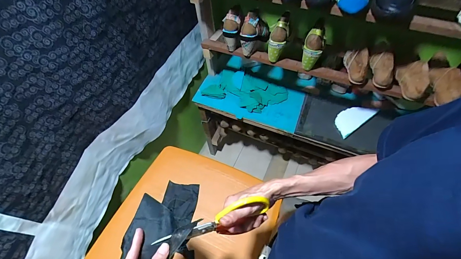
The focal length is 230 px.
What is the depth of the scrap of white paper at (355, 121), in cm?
103.5
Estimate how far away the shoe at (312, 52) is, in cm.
81.5
